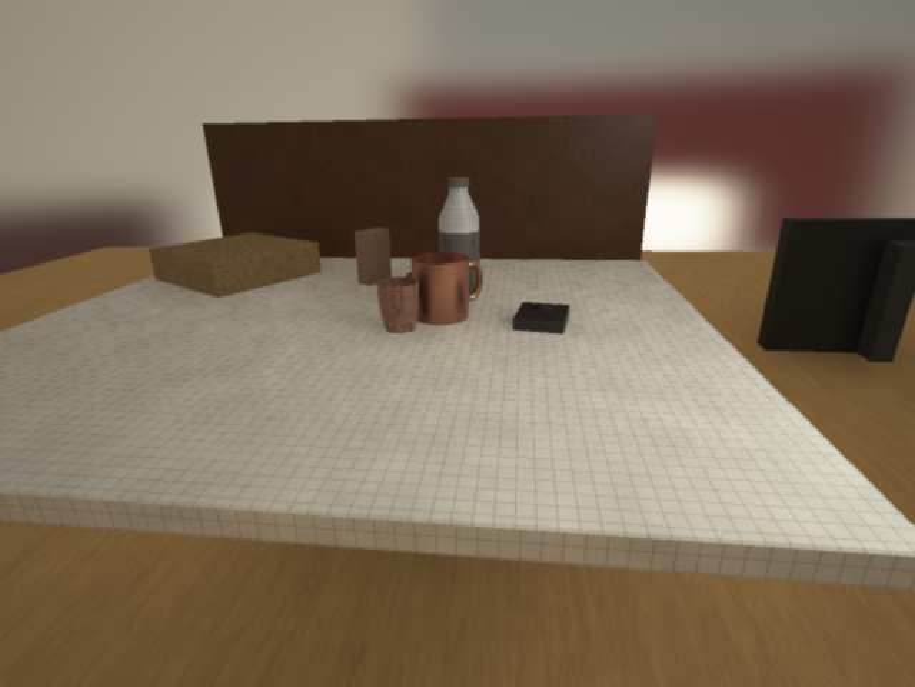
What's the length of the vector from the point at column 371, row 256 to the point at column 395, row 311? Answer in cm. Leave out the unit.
26.8
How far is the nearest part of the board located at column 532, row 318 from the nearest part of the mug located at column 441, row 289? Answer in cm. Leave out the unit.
6.3
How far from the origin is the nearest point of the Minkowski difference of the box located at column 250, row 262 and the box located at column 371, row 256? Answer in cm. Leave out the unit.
12.6
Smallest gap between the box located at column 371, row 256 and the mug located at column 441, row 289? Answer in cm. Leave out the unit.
17.9
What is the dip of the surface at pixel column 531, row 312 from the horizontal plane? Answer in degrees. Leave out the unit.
0
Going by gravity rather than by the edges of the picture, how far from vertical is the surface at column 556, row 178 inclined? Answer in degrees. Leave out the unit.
0
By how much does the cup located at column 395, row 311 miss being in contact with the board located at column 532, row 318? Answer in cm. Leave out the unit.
12.6
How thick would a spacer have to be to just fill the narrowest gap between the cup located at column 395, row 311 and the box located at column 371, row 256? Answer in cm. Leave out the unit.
21.1
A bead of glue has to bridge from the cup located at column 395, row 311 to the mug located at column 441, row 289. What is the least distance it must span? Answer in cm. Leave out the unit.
0.6
